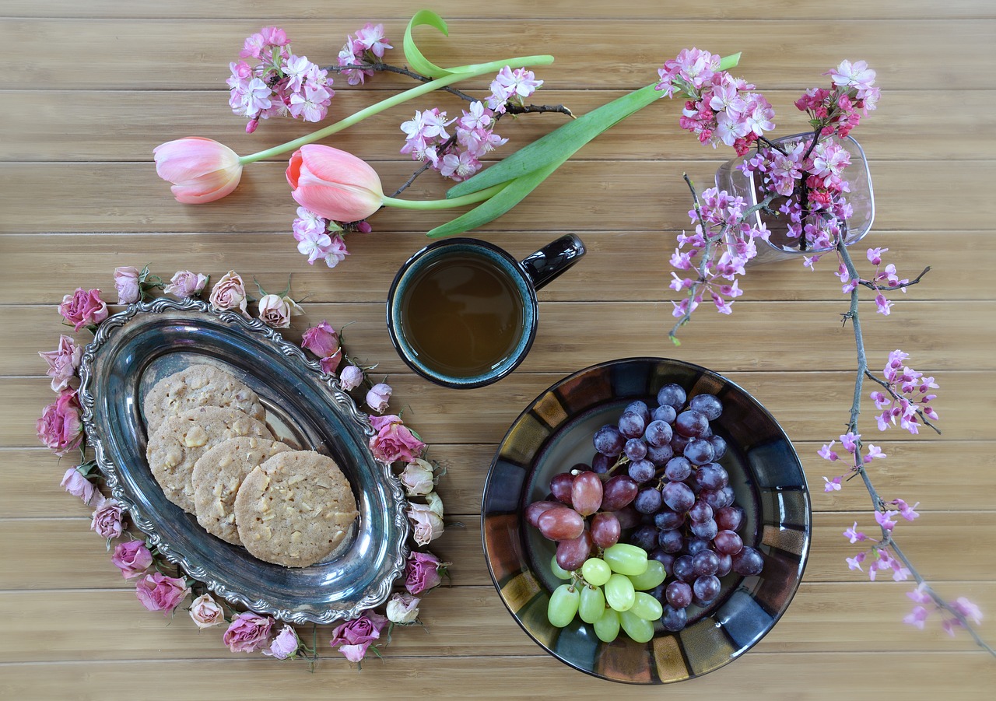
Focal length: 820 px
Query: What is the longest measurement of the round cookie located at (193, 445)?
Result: It's 7.1cm long.
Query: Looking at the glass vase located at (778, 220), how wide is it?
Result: Something like 9.9cm.
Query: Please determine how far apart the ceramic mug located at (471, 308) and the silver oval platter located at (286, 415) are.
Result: I'd say 14.9cm.
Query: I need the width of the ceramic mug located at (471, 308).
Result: I'd say 9.3cm.
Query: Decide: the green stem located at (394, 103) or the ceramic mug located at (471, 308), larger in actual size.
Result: The green stem is the larger one.
